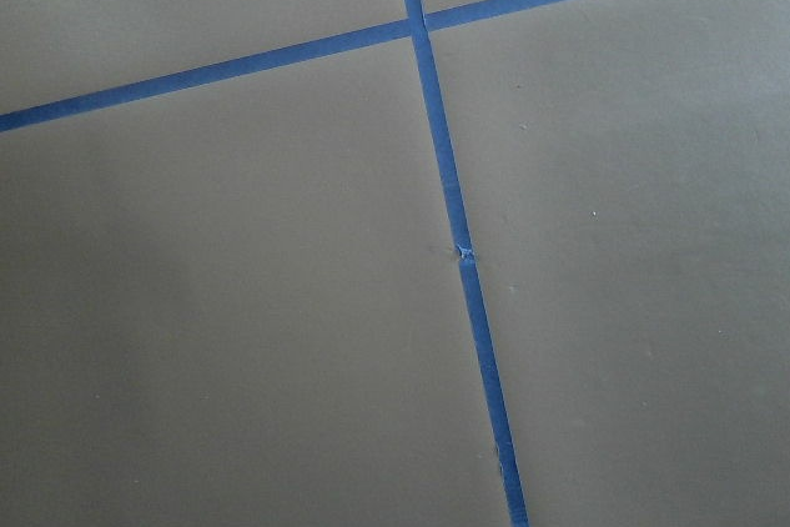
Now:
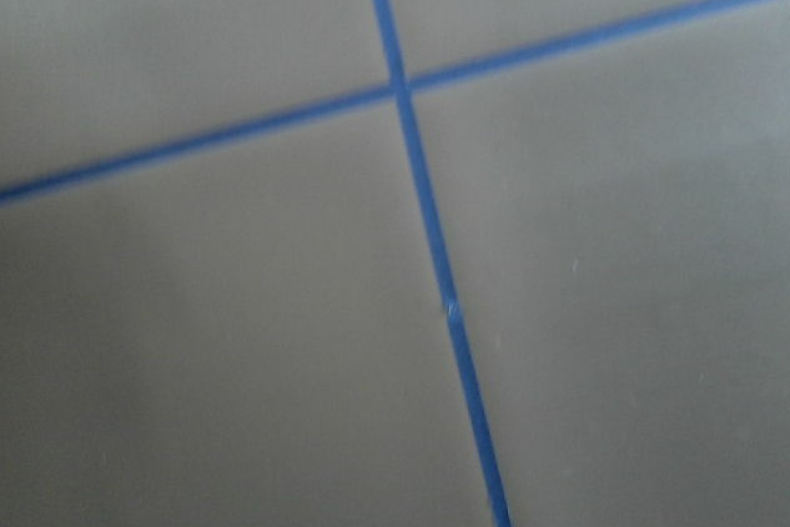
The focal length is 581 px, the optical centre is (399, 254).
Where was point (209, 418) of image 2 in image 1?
[211, 362]
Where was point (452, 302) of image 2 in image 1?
[465, 247]
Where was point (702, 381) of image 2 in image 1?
[719, 334]
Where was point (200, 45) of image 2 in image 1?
out of view
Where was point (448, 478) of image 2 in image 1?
[456, 428]
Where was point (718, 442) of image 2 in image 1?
[733, 397]
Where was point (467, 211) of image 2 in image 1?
[484, 153]
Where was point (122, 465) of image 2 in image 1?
[121, 408]
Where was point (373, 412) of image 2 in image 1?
[381, 359]
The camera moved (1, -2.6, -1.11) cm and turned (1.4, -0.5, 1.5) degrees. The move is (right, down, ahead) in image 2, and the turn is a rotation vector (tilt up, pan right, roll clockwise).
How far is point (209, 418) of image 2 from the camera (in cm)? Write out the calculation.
In image 1: (211, 362)
Lens distortion: small
Corrected for the turn = (211, 362) rotated by (-1.4, 0.5, -1.5) degrees = (219, 381)
Shift in y = 381 - 418 = -37 px
Pixels from centre = 381 - 254 = 127 px
Depth = (focal length · move down - pixels from centre · move ahead) / shift = (581 · (-2.6) - 127 · (-1.11)) / (-37) = (-1510.6 - (-140.97)) / (-37) = -1369.63 / (-37) = 37.0 cm
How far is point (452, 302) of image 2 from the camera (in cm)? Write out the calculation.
In image 1: (465, 247)
Lens distortion: small
Corrected for the turn = (465, 247) rotated by (-1.4, 0.5, -1.5) degrees = (470, 259)
Shift in y = 259 - 302 = -43 px
Pixels from centre = 259 - 254 = 5 px
Depth = (focal length · move down - pixels from centre · move ahead) / shift = (581 · (-2.6) - 5 · (-1.11)) / (-43) = (-1510.6 - (-5.55)) / (-43) = -1505.05 / (-43) = 35.0 cm
